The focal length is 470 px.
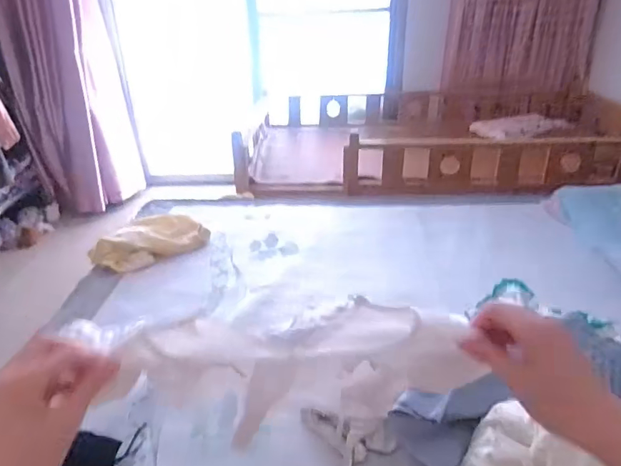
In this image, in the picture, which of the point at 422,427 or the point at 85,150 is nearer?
the point at 422,427

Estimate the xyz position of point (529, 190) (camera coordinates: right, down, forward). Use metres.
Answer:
(0.903, -0.176, 1.973)

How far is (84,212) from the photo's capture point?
8.639 ft

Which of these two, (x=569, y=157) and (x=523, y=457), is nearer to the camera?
(x=523, y=457)

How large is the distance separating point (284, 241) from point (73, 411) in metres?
1.174

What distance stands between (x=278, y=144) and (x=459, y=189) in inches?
45.26

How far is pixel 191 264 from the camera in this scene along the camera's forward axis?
1397mm

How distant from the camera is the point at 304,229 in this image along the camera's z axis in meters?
1.588

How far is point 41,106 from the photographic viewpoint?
248.7cm

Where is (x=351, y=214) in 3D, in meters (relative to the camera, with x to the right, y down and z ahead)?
(0.151, -0.070, 1.727)

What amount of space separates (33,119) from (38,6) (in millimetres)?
573

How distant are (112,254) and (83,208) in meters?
1.393

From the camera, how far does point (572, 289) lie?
136.6 centimetres

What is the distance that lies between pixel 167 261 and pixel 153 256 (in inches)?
2.15

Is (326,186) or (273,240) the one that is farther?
(326,186)

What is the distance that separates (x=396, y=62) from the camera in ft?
9.076

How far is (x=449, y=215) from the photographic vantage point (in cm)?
164.8

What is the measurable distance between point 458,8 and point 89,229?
2.341 m

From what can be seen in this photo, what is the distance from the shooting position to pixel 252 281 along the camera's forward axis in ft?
4.325

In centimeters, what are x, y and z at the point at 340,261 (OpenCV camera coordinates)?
(8.8, 8.6, 139.4)

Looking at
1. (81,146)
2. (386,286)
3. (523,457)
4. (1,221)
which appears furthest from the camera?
(81,146)

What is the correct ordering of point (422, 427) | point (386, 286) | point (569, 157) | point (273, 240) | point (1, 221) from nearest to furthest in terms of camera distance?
point (422, 427), point (386, 286), point (273, 240), point (569, 157), point (1, 221)

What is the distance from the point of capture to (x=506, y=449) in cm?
62.5
